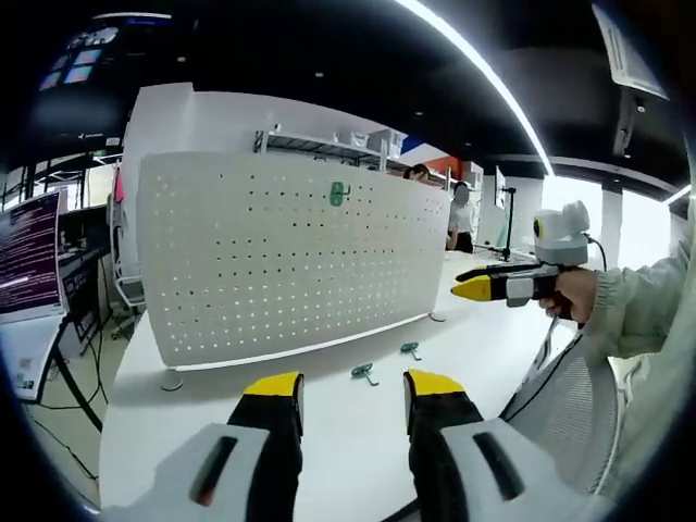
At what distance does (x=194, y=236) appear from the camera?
11.34 inches

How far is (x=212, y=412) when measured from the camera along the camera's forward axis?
0.244 meters

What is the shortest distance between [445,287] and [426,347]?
20.84 inches

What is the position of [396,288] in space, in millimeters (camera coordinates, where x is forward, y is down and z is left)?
(557, 57, -109)

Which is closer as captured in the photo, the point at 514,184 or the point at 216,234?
the point at 216,234

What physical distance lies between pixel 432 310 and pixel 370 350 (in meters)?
0.301

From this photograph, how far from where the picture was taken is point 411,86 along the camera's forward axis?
224.0cm

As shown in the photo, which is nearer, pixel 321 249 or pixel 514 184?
pixel 321 249

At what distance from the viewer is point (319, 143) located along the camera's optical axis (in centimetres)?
235.6

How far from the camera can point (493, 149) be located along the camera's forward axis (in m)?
3.835

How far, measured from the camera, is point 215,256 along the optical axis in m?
0.314

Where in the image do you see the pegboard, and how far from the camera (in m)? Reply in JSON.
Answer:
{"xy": [284, 262], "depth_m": 0.383}

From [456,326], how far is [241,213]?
0.596 meters

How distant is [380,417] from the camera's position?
0.291m

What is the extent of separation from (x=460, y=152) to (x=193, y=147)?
16.424 ft

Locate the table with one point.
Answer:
[163, 419]

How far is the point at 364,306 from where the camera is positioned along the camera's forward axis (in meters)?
0.511

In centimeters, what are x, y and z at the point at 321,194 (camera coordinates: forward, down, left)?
(38.9, -12.5, 5.3)

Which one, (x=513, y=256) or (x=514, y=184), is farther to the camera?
(x=514, y=184)
